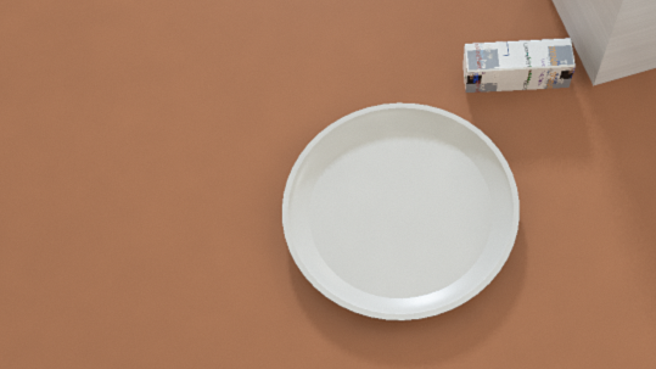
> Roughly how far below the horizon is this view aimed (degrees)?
64
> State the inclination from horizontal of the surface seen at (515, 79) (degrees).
90
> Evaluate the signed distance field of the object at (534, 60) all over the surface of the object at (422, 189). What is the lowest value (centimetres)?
2
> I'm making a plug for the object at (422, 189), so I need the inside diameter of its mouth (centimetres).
12
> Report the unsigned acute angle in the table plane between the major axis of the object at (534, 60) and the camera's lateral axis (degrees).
1
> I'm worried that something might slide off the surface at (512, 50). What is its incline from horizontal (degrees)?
0
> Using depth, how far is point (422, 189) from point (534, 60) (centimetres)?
10
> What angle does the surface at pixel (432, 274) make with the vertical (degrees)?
90
